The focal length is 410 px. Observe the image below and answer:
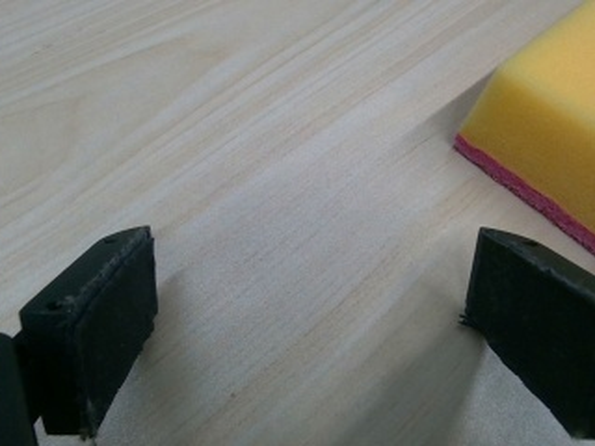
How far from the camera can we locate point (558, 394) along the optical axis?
0.232 ft

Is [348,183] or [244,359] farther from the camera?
[348,183]

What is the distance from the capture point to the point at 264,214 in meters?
0.118

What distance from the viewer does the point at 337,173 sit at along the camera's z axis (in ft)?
0.412

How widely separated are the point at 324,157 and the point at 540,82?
60 millimetres

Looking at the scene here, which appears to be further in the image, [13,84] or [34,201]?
[13,84]

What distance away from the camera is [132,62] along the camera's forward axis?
145 millimetres

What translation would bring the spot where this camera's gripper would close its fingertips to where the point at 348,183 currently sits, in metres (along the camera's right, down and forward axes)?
(0.012, -0.020, 0.010)

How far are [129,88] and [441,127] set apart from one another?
4.26 inches

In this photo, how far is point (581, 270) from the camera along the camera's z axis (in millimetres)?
73

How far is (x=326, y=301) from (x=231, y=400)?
34 millimetres

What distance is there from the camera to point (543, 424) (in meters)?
0.095

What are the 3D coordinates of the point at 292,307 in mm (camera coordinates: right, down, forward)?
(-1, 22, 105)

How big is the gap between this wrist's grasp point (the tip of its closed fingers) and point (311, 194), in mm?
18

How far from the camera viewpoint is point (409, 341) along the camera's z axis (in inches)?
4.04

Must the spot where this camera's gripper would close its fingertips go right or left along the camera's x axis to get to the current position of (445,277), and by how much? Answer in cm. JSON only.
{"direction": "right", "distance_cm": 3.6}

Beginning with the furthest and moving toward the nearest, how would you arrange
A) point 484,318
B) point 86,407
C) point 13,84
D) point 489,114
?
point 13,84, point 489,114, point 484,318, point 86,407

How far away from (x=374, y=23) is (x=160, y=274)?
0.414 feet

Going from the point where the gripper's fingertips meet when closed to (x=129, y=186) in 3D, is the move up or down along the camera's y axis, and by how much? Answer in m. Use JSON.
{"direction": "up", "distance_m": 0.019}

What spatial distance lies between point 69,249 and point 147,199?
0.026 metres

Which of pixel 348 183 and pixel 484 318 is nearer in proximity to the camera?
pixel 484 318

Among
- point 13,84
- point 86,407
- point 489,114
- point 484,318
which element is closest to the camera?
point 86,407

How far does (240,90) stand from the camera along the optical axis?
141mm

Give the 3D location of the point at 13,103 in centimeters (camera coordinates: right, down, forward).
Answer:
(-9.8, -4.2, 13.4)

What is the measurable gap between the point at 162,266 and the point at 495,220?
0.096m

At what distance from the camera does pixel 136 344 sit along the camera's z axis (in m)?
0.080

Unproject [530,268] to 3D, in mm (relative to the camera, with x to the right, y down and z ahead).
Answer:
(42, 8, 75)
